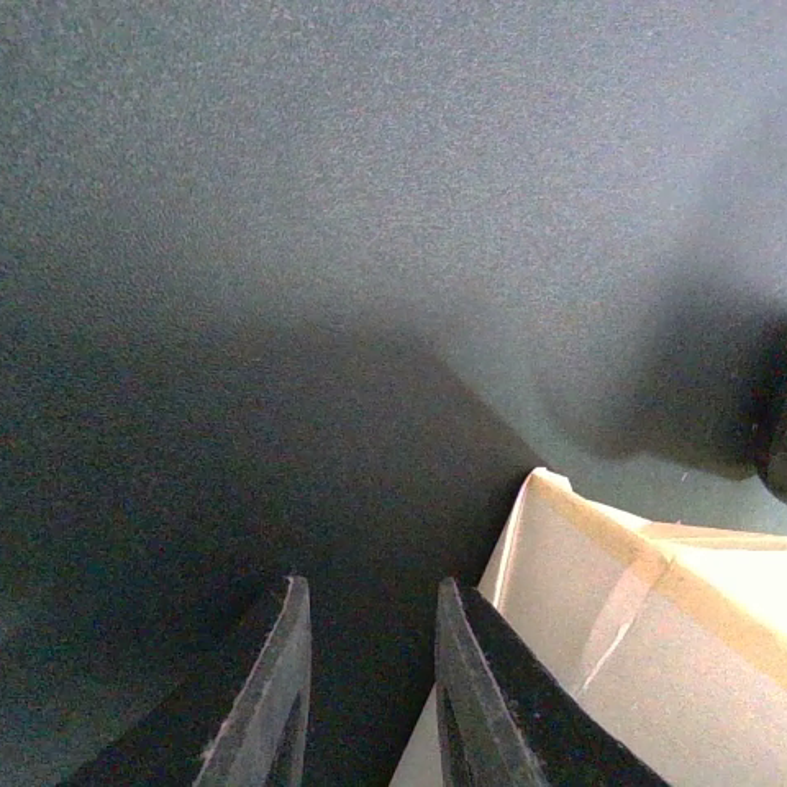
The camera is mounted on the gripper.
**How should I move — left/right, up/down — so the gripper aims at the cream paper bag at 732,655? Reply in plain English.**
0.054 m right and 0.005 m down to line up with the cream paper bag at 732,655.

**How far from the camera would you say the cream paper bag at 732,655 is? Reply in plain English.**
Its depth is about 0.096 m.

